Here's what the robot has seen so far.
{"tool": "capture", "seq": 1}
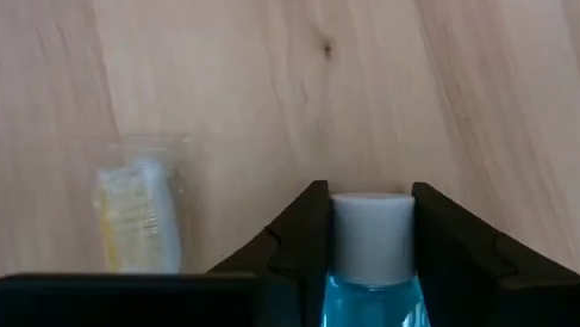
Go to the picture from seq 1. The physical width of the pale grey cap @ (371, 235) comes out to 1.9 cm.
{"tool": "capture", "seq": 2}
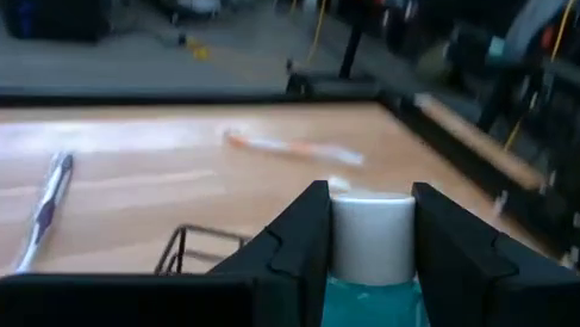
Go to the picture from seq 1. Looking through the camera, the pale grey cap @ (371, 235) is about 9.2 cm away.
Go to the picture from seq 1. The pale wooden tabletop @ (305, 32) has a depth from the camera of 12.1 cm.
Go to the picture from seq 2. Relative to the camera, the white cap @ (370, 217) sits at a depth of 8.9 cm.
